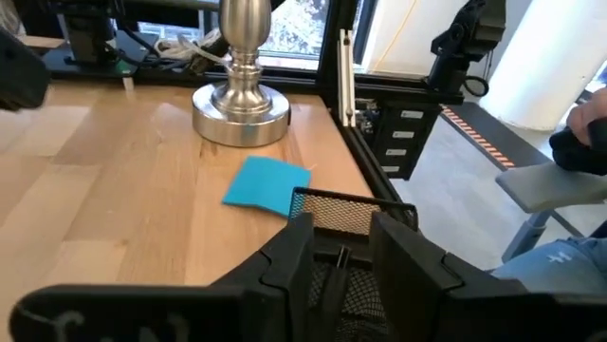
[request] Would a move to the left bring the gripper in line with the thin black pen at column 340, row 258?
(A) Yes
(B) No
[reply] B
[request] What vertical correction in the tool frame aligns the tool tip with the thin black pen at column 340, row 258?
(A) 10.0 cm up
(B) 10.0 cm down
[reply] B
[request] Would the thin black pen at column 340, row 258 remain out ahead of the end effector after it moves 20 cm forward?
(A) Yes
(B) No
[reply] B
